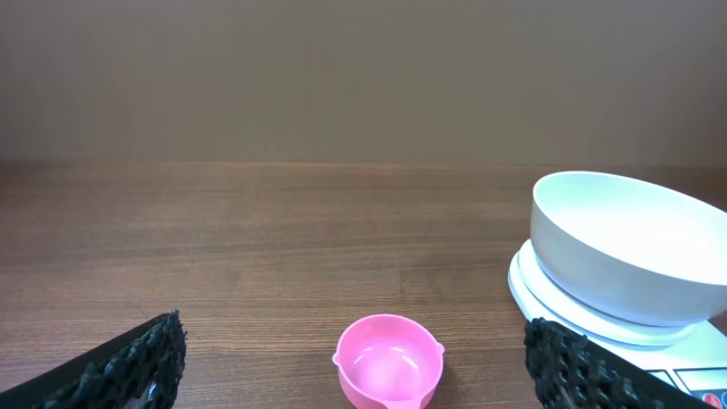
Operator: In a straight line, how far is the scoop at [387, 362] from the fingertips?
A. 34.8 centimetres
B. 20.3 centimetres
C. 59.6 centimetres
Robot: B.
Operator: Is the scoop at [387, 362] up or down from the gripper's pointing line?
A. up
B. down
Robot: B.
